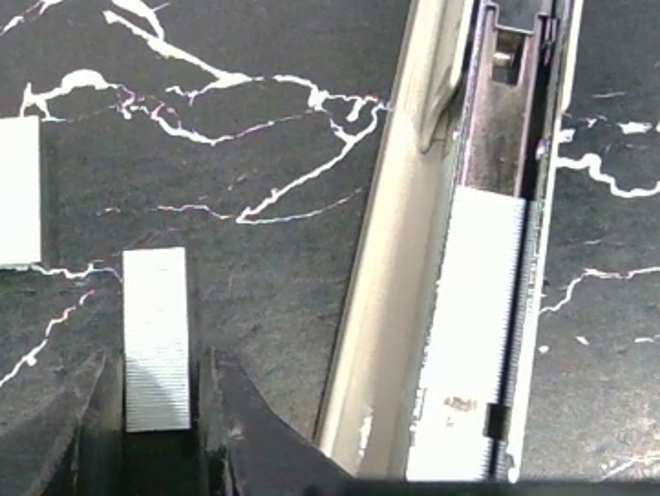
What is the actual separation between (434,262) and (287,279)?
0.036 metres

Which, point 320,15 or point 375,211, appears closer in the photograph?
point 375,211

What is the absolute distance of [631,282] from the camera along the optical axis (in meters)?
0.166

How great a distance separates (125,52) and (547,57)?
0.087 metres

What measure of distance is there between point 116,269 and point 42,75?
1.90 inches

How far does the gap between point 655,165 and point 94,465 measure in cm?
12.8

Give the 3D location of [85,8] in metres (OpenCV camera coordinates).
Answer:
(-0.056, -0.054, 0.174)

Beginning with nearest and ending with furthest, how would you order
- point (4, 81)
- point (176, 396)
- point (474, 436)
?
point (474, 436) → point (176, 396) → point (4, 81)

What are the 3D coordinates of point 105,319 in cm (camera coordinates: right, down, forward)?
(-4.5, 1.4, 15.3)

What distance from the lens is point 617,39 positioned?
0.183 meters

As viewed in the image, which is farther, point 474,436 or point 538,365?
point 538,365

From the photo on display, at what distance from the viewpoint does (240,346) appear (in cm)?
15.4

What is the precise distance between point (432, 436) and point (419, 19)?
3.64 inches

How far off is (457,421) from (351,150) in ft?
0.217

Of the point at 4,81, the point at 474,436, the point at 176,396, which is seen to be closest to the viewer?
the point at 474,436

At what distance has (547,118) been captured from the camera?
143mm

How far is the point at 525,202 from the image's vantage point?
13.9cm

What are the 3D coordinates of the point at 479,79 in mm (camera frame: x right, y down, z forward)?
(26, -30, 147)

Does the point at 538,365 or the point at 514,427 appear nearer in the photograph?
the point at 514,427

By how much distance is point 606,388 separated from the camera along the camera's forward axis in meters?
0.159

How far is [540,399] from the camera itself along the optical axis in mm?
157

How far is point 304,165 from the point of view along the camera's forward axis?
0.549 feet

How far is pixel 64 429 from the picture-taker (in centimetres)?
9.7
